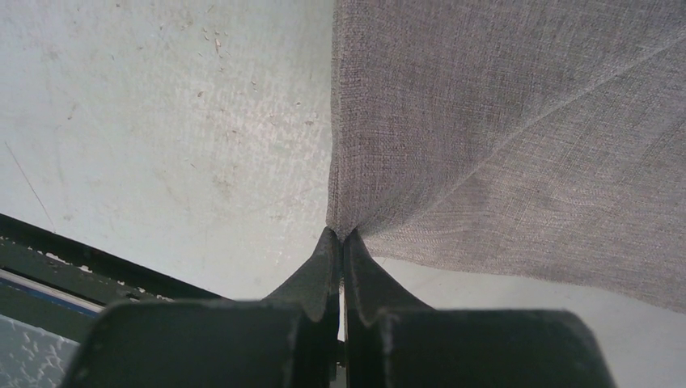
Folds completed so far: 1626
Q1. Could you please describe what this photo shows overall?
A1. A dark two-fingered gripper reaches in from the bottom of the view, with its tips at the corner of a greyish-brown woven cloth. The cloth lies on a pale, scuffed surface and has a diagonal fold running across it. A dark edge is visible at the lower left, with a grey area beyond it.

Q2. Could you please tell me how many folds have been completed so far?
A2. So far, 1626 folds have been completed.

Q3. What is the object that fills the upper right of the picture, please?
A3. A greyish-brown cloth

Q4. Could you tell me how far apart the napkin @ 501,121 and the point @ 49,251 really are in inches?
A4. 13.7

